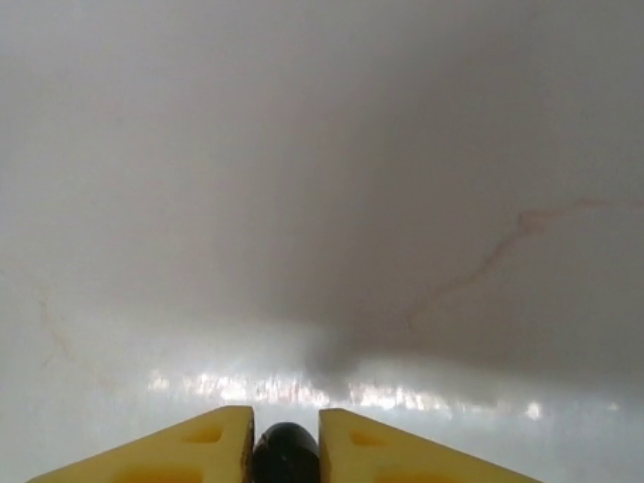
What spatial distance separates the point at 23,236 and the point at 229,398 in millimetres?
61

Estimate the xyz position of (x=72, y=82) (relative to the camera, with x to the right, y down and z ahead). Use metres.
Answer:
(-0.052, -0.033, 0.112)

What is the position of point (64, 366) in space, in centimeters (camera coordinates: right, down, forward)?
(-6.2, 3.0, 13.0)

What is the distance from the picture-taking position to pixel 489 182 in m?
0.100

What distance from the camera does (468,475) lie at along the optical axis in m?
0.070

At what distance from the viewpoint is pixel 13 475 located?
14.2 centimetres

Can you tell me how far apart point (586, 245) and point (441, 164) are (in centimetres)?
2.9

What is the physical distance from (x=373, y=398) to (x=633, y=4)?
8.3 centimetres

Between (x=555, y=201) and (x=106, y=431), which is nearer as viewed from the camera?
(x=555, y=201)

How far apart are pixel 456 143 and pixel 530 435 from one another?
5.8cm

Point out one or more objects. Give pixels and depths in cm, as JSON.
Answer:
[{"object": "small black earbud", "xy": [287, 470], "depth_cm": 9.0}]

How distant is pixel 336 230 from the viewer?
0.355 feet

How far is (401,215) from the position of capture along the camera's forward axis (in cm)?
10.5

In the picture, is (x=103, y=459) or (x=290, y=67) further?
(x=290, y=67)

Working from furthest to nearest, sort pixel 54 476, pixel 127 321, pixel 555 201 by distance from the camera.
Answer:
pixel 127 321 > pixel 555 201 > pixel 54 476

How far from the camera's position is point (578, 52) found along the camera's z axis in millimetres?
93

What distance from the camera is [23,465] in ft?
0.462

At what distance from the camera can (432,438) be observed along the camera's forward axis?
4.52 inches
